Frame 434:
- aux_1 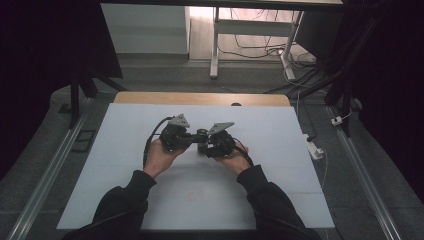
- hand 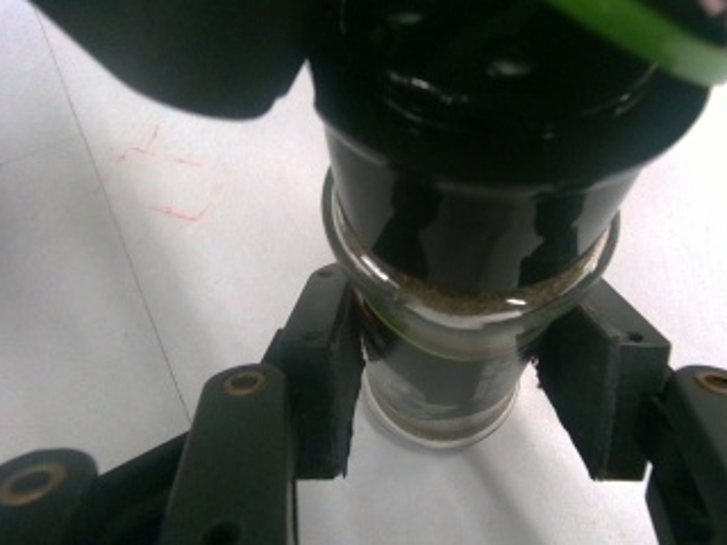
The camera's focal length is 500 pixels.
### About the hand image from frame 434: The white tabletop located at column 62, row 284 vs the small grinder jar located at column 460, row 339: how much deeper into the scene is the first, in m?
0.103 m

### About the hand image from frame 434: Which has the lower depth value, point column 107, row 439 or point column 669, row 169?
point column 107, row 439

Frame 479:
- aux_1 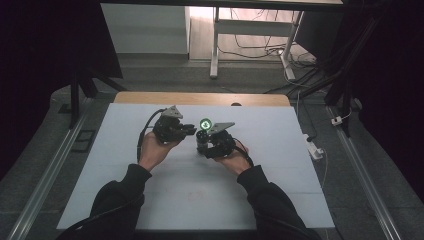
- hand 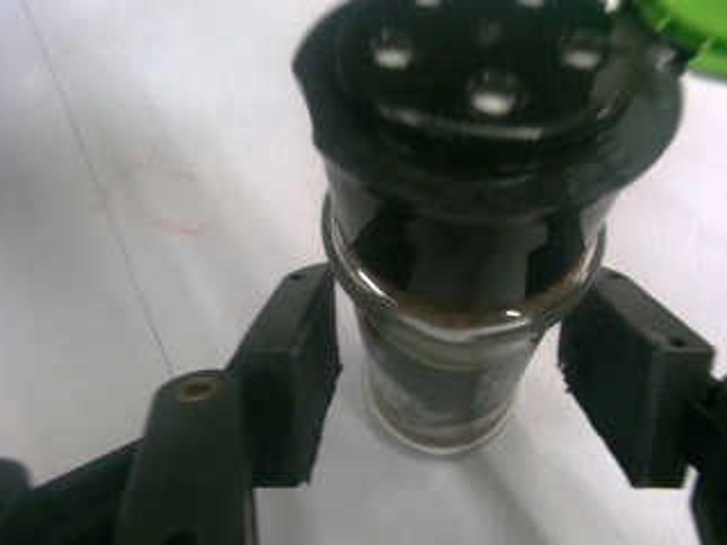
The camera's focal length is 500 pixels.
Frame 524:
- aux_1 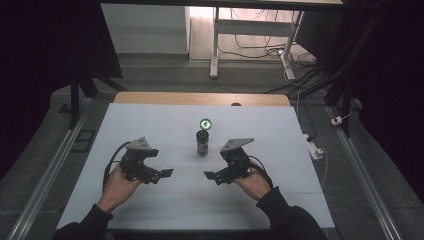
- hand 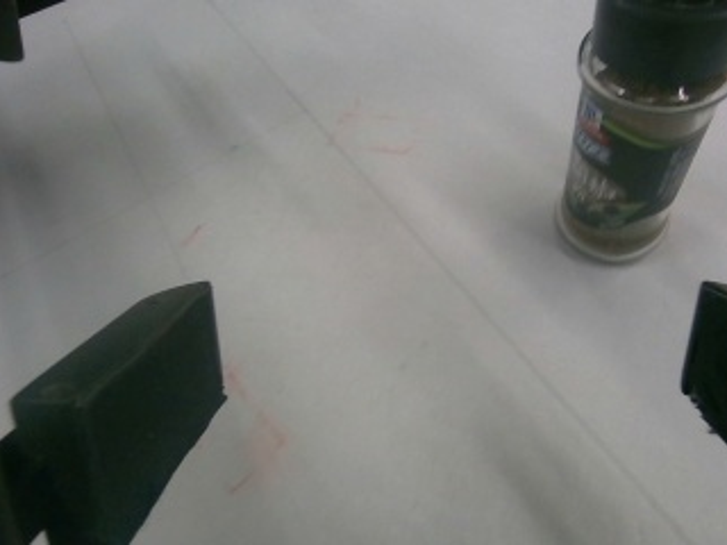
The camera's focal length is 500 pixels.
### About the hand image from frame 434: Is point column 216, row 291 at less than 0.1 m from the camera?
no

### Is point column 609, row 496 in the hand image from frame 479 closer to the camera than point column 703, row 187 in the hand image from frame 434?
yes

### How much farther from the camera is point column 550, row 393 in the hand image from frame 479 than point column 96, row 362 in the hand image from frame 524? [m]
0.066 m

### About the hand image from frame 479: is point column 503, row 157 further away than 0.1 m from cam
no

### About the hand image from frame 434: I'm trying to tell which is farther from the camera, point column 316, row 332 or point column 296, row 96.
point column 296, row 96

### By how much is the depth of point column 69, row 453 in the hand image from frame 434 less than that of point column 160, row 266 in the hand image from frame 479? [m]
0.108 m

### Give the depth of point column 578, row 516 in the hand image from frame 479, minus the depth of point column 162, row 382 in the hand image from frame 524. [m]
0.043 m

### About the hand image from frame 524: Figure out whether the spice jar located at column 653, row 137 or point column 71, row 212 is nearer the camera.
the spice jar located at column 653, row 137

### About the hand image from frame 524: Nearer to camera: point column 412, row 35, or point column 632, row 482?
point column 632, row 482

